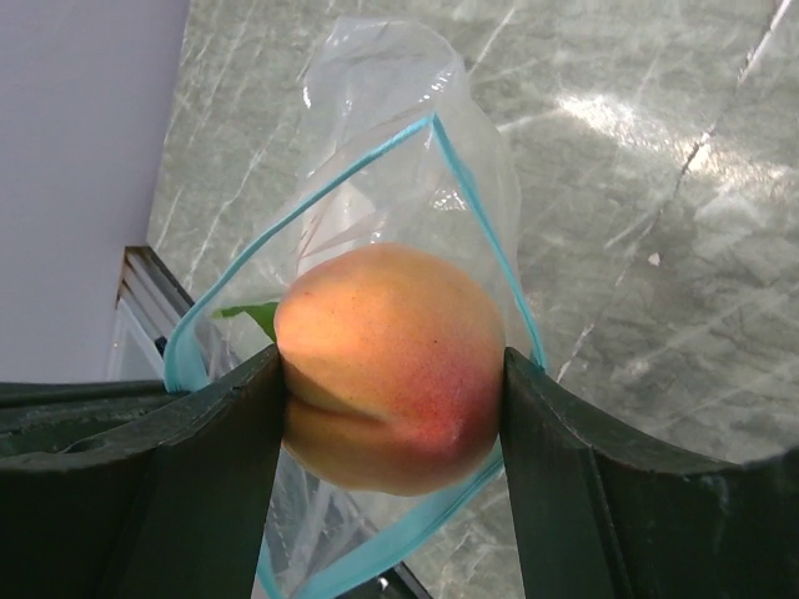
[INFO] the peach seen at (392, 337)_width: 5.8 cm
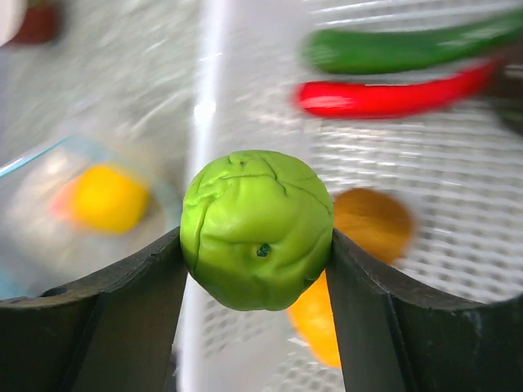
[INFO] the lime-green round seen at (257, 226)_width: 5.7 cm
